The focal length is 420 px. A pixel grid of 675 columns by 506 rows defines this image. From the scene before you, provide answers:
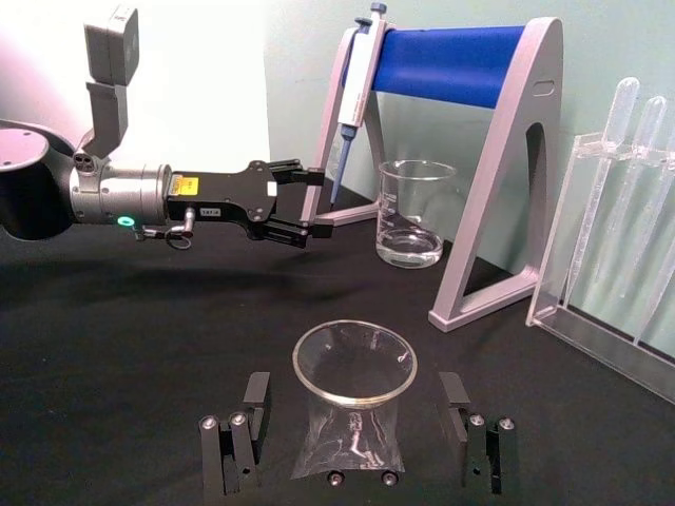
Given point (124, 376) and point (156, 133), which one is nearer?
point (124, 376)

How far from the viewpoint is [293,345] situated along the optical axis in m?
0.38

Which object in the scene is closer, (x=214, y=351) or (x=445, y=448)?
(x=445, y=448)

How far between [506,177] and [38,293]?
54.3cm

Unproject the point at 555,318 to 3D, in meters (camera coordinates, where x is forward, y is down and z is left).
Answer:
(0.409, 0.065, -0.218)

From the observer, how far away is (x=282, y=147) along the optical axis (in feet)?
3.37

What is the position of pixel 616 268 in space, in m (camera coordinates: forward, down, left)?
(0.396, 0.015, -0.271)

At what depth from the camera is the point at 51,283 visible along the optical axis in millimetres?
474

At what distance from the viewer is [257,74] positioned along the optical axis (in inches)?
39.55

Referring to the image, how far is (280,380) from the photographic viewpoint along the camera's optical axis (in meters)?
0.34

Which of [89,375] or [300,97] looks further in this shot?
[300,97]

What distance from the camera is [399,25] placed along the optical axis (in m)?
0.58

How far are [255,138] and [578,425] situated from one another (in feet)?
3.15

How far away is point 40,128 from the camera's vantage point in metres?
0.36

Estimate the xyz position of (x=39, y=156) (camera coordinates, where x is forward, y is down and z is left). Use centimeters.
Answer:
(32.6, -7.7, 23.4)

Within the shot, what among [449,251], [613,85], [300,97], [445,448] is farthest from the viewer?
[300,97]

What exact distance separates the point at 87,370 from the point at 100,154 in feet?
0.59

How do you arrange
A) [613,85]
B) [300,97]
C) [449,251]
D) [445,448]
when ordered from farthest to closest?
1. [300,97]
2. [449,251]
3. [613,85]
4. [445,448]

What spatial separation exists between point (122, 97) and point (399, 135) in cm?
43.1

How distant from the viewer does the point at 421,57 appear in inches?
16.89

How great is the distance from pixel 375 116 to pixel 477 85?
23.4 cm

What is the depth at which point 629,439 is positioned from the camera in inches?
11.49

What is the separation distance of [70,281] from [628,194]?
23.04 inches
